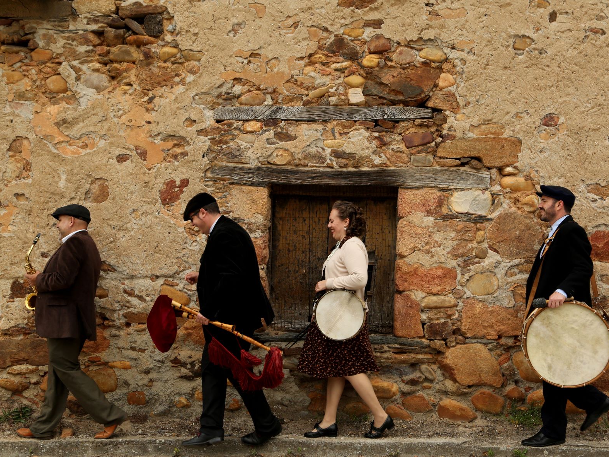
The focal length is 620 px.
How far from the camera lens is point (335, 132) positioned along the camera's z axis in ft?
14.6

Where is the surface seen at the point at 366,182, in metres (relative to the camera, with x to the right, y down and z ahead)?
(0.44, -0.33, 4.45)

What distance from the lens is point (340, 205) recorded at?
4.05 meters

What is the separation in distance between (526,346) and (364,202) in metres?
1.58

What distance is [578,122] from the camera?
4271mm

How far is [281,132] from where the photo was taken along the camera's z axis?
448 centimetres

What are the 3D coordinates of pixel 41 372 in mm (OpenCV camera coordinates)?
(-1905, 1045, 4558)

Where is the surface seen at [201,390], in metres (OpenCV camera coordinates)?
(-0.75, 1.18, 4.56)

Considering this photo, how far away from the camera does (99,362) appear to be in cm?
456

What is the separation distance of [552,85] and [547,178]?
0.65 metres

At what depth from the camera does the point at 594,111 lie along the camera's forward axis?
167 inches

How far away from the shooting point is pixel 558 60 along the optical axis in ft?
14.0

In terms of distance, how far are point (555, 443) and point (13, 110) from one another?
4326 mm

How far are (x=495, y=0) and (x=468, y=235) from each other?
1639 millimetres

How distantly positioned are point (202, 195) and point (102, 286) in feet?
3.89

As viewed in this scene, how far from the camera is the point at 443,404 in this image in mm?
4420

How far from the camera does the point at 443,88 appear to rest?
4370 mm

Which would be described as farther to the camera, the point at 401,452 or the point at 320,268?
the point at 320,268

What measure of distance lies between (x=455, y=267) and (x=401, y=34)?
168 cm
